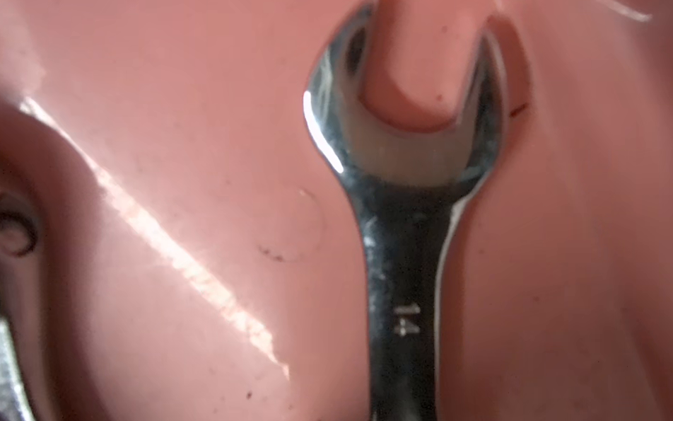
- Estimate how far the spot at (635, 199) lies from the spot at (201, 78) in the physical scene. Report lengths in mm.
- 70 mm
- how far away is the spot at (476, 378) from the spot at (586, 332)
Report lengths in mm.
- 21 mm
- how far the spot at (129, 165) from the spot at (194, 181)
Report lengths in mm.
- 10 mm
